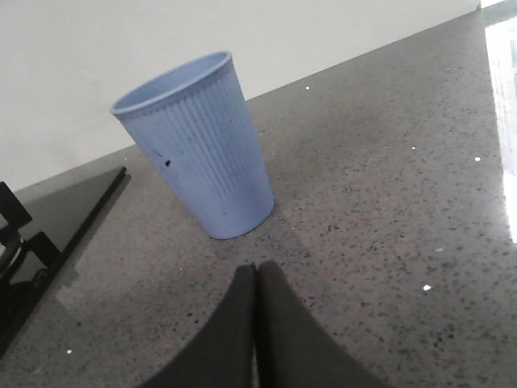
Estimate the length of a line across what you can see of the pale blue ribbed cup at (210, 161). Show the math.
Actual size ≈ 12.8 cm
Endpoints: (165, 72), (246, 232)
Size in the image = √((246 - 165)² + (232 - 72)²) = 179 px
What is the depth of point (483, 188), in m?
0.217
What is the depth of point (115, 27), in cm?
51.4
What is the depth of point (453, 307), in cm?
16.4
